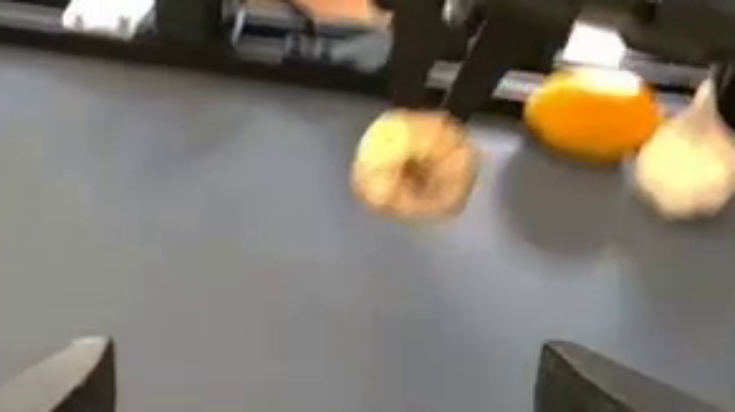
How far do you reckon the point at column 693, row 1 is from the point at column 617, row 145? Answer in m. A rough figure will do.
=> 0.23 m
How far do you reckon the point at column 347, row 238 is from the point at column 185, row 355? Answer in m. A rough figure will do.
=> 0.12 m
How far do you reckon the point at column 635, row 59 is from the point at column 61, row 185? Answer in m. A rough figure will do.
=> 0.40 m
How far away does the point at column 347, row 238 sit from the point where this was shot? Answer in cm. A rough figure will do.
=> 43 cm
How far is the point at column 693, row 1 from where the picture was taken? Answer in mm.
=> 287 mm
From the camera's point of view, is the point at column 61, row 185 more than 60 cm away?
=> no
